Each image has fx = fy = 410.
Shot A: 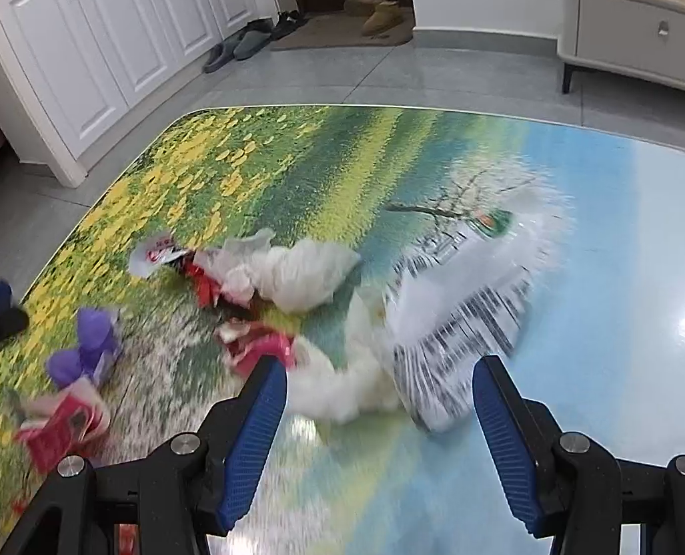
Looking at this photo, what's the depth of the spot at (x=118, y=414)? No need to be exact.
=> 9in
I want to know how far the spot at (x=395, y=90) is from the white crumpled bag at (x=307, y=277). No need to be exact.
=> 50in
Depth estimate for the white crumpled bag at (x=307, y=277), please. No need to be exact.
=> 9in
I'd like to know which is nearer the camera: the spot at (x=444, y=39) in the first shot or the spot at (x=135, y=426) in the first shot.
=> The spot at (x=135, y=426) in the first shot
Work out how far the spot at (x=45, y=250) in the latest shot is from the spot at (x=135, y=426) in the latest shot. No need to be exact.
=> 59in
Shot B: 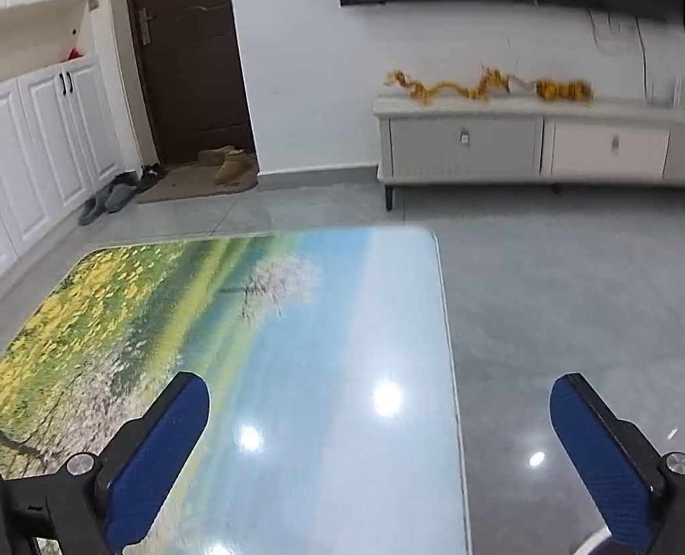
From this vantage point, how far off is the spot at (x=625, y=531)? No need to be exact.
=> 2in
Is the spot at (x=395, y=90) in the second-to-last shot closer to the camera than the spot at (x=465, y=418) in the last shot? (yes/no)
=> No
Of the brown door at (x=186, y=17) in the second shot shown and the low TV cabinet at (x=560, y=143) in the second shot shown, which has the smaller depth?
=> The low TV cabinet
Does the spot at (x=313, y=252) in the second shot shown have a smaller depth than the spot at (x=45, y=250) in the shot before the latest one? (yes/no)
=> Yes
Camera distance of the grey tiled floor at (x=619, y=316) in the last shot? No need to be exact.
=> 37in
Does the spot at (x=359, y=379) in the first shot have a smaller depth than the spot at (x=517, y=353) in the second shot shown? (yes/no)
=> Yes
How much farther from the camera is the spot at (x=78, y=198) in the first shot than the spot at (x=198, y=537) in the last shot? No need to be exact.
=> 47in
